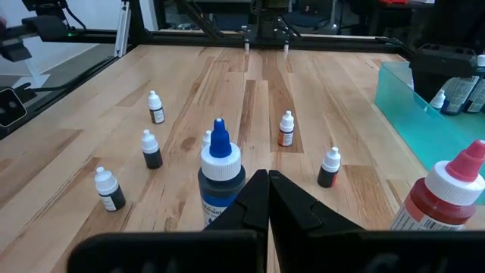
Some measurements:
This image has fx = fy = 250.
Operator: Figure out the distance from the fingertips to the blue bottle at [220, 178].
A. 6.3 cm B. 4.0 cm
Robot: A.
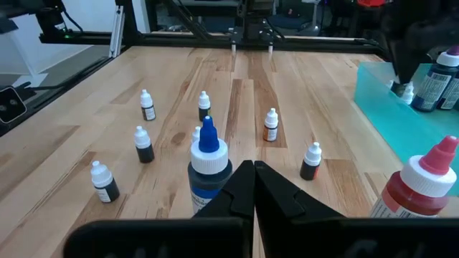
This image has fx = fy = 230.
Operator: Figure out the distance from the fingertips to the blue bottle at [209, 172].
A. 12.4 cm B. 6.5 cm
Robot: B.
